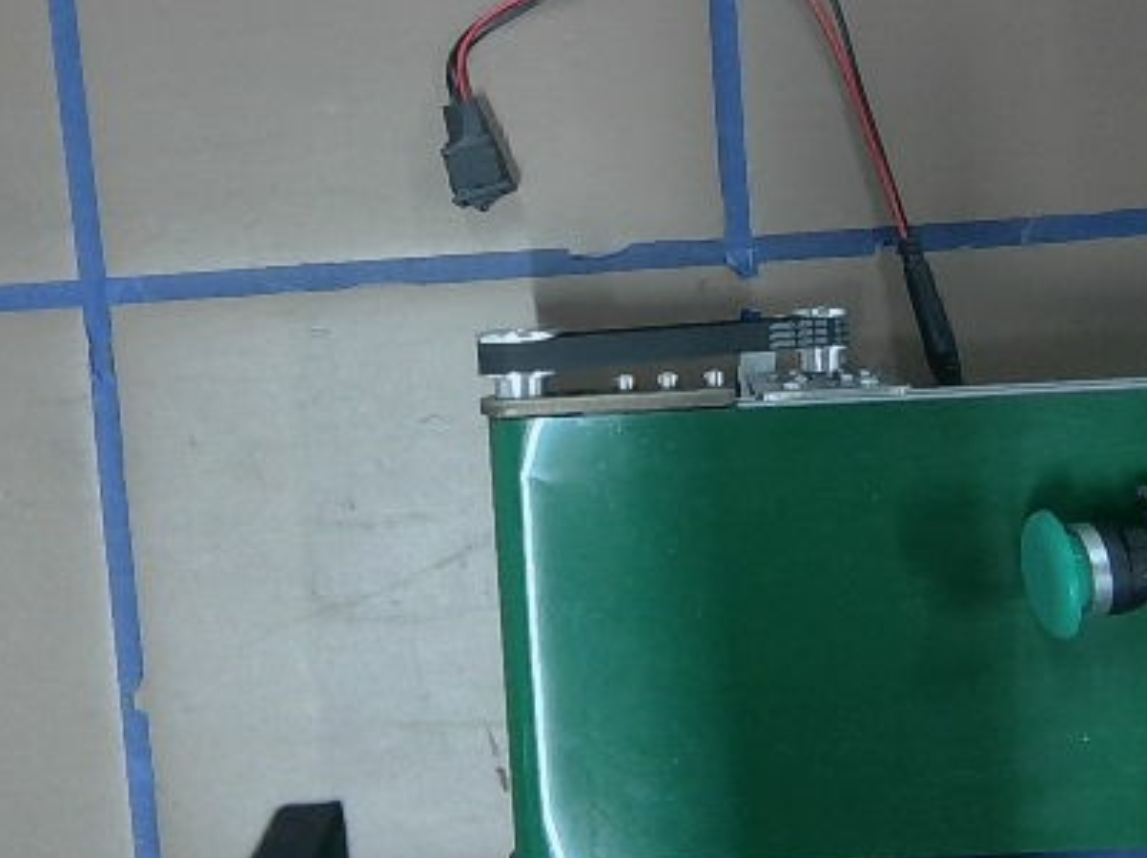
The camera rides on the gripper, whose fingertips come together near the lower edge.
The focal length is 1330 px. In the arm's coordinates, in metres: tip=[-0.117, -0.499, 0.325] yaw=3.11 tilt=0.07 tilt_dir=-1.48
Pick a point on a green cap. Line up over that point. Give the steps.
Green cap: at (1054, 564)
Where the gripper would land: (693, 495)
Error right in the picture: about 0.107 m
Error up in the picture: about -0.021 m
Picture right, in the arm's axes = (cos(yaw), sin(yaw)) = (cos(3.11), sin(3.11)) = (-1.000, 0.032)
Picture up, in the arm's axes = (-sin(yaw), cos(yaw)) = (-0.032, -1.000)
Move = error right * picture right + error up * picture up = 0.107 * (-1.000, 0.032) + (-0.021) * (-0.032, -1.000) = (-0.106, 0.024) m
Goal = tip + move = (-0.117, -0.499) + (-0.106, 0.024) = (-0.223, -0.475) m
Distance to move = sqrt((-0.106)^2 + 0.024^2) = 0.109 m
Already lined up (within 0.02 m)? 0.109 >= 0.02, so no
